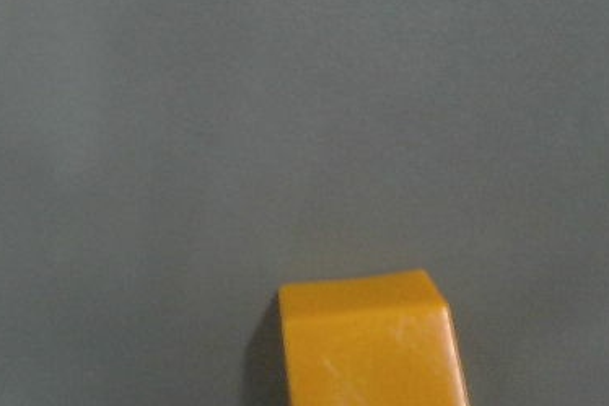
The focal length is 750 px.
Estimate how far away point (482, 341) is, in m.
0.161
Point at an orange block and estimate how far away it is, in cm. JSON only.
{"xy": [378, 395], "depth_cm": 13.2}
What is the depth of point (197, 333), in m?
0.161
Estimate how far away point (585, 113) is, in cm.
15.6
